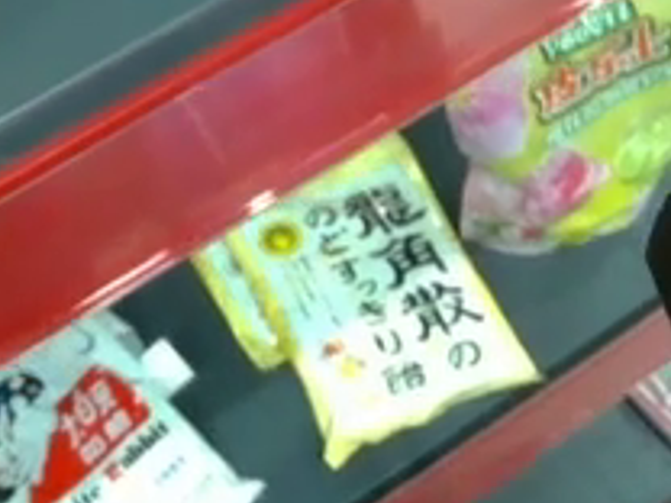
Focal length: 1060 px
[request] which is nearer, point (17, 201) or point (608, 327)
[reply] point (17, 201)
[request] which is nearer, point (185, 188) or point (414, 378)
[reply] point (185, 188)
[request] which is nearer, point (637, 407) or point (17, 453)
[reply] point (17, 453)
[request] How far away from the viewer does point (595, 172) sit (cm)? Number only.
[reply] 62.5
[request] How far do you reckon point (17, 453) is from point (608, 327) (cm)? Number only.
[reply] 34.3
